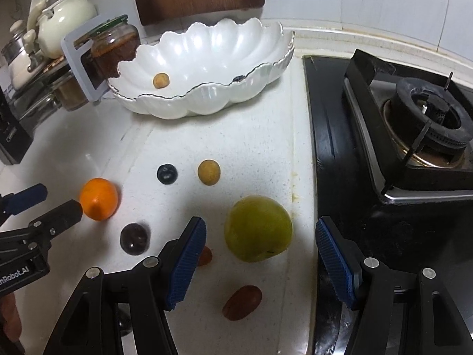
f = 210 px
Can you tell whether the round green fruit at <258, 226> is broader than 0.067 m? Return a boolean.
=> False
